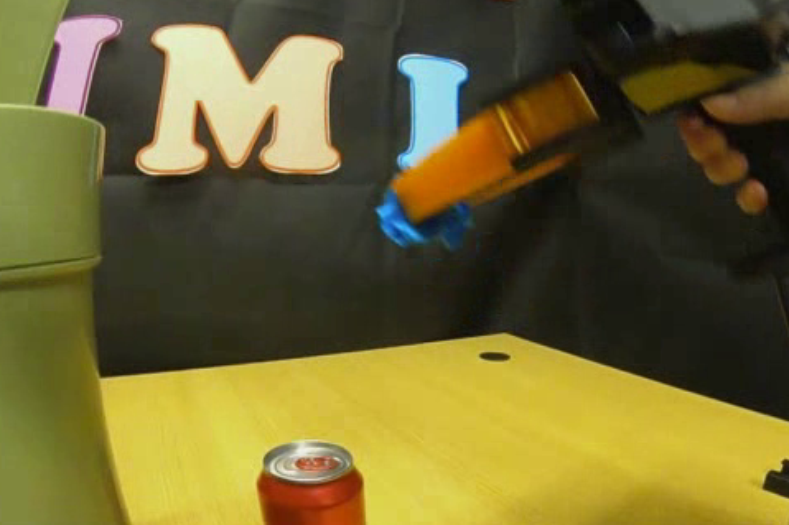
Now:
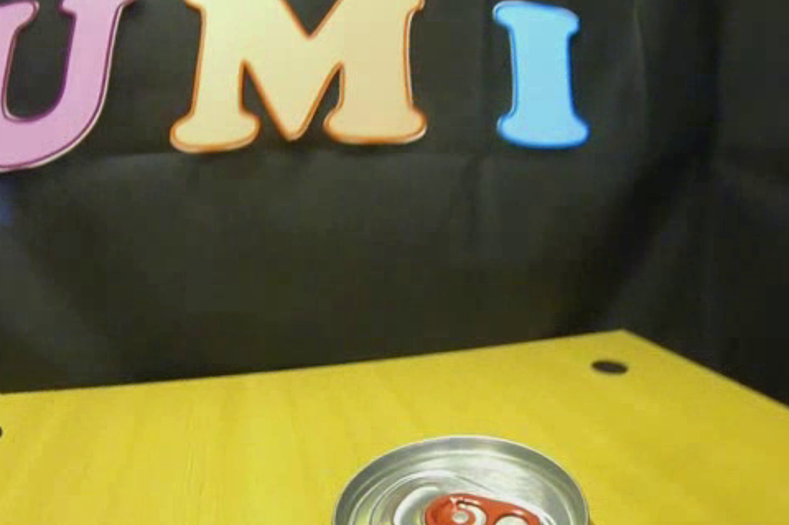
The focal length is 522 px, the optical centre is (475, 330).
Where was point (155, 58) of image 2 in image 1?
[126, 92]
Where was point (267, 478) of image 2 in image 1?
[234, 433]
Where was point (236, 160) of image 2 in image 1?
[188, 184]
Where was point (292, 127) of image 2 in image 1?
[234, 158]
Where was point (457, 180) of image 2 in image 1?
[364, 206]
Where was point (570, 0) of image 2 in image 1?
[463, 52]
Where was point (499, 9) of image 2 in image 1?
[404, 60]
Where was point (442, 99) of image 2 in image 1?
[354, 138]
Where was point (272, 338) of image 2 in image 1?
[215, 338]
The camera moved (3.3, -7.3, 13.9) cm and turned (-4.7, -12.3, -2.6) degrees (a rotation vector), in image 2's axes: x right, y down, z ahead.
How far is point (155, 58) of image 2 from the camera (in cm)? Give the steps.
Match in image 1: (126, 92)
Lens distortion: too large to triangulate
Depth ≈ 46.0 cm
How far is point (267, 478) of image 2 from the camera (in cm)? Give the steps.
Match in image 1: (234, 433)
Lens distortion: too large to triangulate
Depth ≈ 40.5 cm
